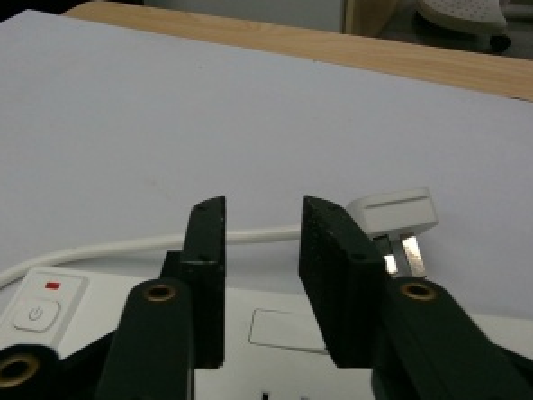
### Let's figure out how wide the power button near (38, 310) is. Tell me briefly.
About 1.2 cm.

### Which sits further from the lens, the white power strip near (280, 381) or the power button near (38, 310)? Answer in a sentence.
The power button is deeper.

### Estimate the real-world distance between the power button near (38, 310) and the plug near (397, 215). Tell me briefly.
Around 15.3 cm.

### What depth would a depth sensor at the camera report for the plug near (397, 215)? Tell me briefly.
Looks like 16.3 cm.

